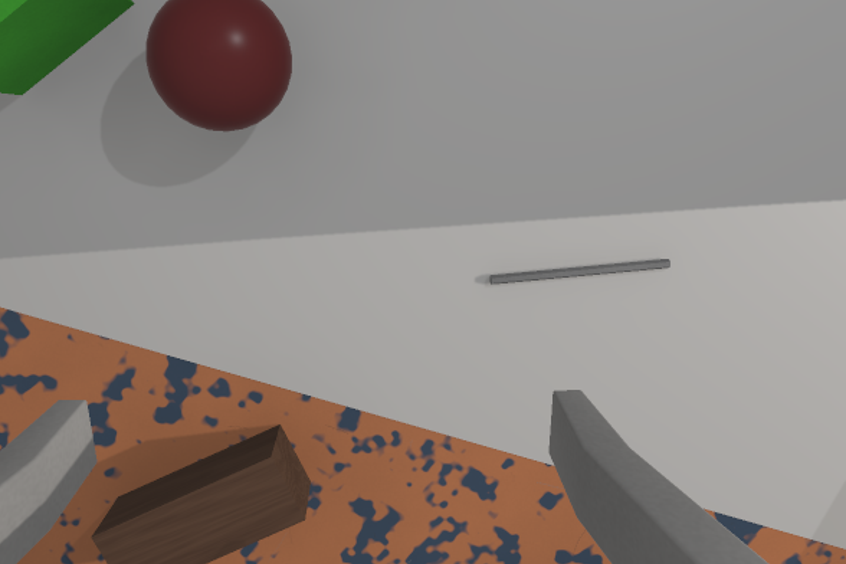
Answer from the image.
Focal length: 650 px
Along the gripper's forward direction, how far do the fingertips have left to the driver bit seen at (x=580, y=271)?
11 cm
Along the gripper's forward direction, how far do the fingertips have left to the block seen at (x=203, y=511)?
8 cm
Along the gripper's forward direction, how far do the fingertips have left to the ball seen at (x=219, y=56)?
8 cm
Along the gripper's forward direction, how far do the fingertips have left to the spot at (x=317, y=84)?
12 cm
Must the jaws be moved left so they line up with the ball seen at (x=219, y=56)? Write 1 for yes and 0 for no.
1
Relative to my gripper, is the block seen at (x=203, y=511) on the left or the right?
Left
